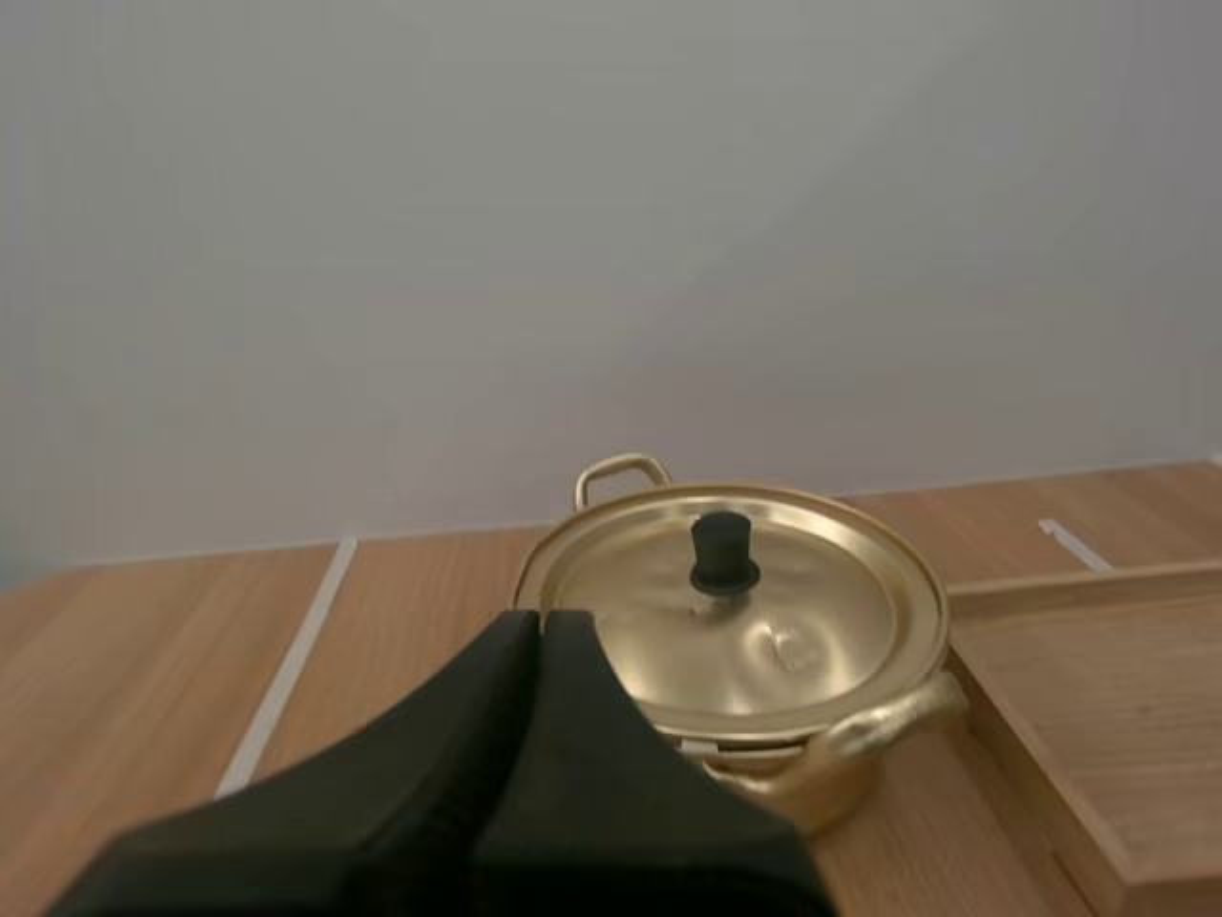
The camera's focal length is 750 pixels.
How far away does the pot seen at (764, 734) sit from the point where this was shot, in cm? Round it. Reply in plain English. The camera is separated from the pot seen at (764, 734) by 22 cm.
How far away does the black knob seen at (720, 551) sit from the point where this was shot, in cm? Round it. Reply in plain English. The camera is separated from the black knob seen at (720, 551) by 28 cm.
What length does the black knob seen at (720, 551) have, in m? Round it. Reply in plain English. The estimated length of the black knob seen at (720, 551) is 0.03 m.
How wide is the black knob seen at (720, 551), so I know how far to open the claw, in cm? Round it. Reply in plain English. To fit around the black knob seen at (720, 551), the fingers should spread 2 cm.
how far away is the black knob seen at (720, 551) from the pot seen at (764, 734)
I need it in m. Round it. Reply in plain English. A string stretched from the pot seen at (764, 734) to the black knob seen at (720, 551) would measure 0.08 m.
